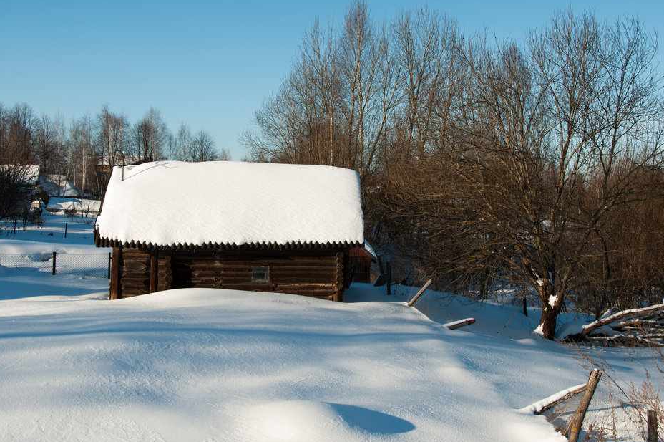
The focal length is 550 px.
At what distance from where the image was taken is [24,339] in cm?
847

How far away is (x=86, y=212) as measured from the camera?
5349 centimetres

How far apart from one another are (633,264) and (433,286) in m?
7.95

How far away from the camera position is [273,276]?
15.9m

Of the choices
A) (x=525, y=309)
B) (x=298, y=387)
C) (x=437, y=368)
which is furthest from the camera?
(x=525, y=309)

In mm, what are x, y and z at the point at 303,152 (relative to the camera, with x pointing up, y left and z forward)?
(4680, 1963, 37754)

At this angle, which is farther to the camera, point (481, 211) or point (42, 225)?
point (42, 225)

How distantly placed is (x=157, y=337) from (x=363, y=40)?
3020 cm

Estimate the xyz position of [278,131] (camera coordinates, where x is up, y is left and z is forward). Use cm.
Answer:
(661, 390, 4063)

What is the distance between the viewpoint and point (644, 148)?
15263 millimetres

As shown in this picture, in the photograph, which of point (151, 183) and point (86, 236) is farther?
point (86, 236)

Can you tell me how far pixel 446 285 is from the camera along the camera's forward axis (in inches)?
793

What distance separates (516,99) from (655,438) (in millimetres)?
13338

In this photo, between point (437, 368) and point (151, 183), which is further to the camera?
point (151, 183)

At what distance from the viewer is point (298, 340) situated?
962 centimetres

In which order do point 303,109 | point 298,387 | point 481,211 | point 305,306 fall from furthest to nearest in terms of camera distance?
point 303,109 → point 481,211 → point 305,306 → point 298,387

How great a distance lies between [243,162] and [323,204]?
4.33m

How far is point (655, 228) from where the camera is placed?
17.5 metres

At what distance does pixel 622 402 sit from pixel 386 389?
3488 mm

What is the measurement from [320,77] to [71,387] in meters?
32.2

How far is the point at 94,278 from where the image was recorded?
21787mm

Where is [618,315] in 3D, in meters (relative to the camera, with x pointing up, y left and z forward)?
(-2.70, -8.19, 15.14)

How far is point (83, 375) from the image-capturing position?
6.92 meters
